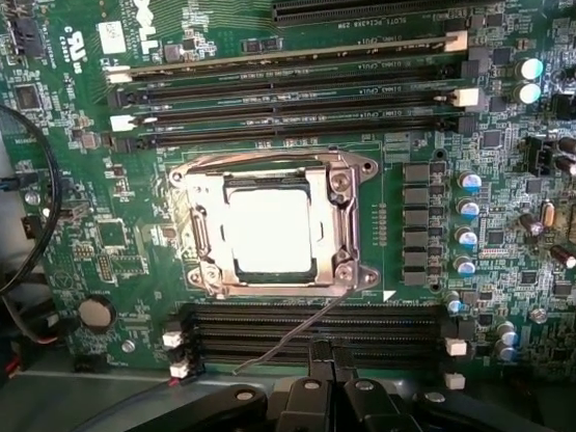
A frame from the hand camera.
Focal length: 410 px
1. What is the depth value of the surface at [212, 11]?
a: 183 millimeters
b: 105 millimeters
a: 183 millimeters
2. Are the camera and the surface at [344, 37] separated by more than 390 millimeters?
a: Yes
b: No
b: No
3. the depth at the surface at [331, 79]?
a: 335 millimeters
b: 178 millimeters
b: 178 millimeters
4. Estimate the camera's range to the surface at [72, 0].
a: 102 millimeters
b: 192 millimeters
c: 29 millimeters
d: 54 millimeters
b: 192 millimeters
